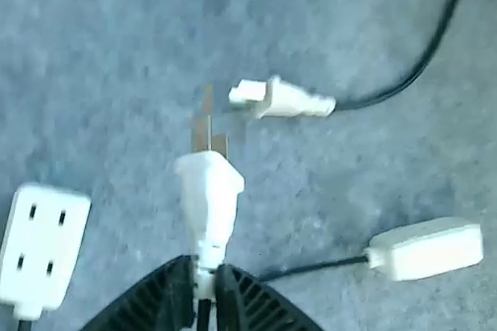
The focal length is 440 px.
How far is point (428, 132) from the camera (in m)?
0.245
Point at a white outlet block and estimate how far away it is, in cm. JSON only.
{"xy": [41, 245], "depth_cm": 18.6}
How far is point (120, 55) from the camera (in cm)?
20.5
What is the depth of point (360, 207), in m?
0.239
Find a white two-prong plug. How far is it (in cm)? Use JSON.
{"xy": [209, 193], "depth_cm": 13.3}
